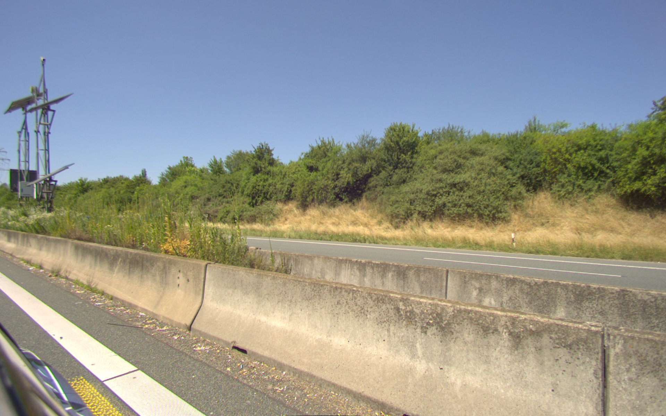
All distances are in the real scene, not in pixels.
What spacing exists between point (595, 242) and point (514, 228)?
5964 mm

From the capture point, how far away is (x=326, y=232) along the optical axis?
26.7 metres

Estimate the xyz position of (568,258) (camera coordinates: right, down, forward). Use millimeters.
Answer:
(11027, 2291, 15896)

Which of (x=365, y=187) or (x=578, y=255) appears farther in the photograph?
(x=365, y=187)

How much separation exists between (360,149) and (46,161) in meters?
25.9

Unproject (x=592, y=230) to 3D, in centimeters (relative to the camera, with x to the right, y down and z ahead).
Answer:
(1478, 130, 1933)

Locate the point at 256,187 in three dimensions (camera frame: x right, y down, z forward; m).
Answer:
(-8.46, -2.23, 41.15)

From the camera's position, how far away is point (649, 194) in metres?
19.1

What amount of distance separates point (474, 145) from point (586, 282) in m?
20.2

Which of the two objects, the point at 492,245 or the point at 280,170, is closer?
the point at 492,245

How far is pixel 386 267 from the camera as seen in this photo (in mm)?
10892

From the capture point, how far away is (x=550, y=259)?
1521 centimetres

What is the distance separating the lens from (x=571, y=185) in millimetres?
22374

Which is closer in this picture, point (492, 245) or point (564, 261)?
point (564, 261)

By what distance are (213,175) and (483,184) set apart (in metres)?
41.5

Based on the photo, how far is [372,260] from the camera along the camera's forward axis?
505 inches

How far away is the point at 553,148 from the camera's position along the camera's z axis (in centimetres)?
2406

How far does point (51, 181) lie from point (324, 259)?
35.7ft

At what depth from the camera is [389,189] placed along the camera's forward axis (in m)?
30.8

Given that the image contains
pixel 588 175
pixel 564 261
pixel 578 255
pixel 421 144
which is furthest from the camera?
pixel 421 144

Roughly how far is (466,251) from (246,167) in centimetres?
3713

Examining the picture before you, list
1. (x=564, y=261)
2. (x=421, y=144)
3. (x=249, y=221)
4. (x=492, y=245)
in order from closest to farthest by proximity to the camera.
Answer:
(x=564, y=261), (x=492, y=245), (x=421, y=144), (x=249, y=221)

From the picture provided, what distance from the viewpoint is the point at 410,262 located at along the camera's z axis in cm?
1258
